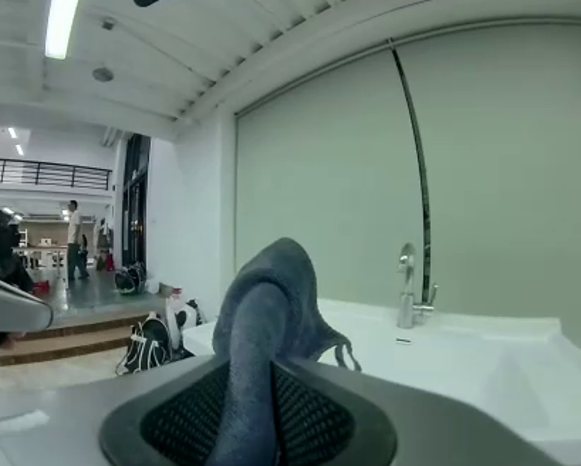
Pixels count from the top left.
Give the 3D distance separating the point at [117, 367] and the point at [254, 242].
1.60 meters
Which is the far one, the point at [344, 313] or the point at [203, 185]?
the point at [203, 185]
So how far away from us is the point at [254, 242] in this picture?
1.97 meters
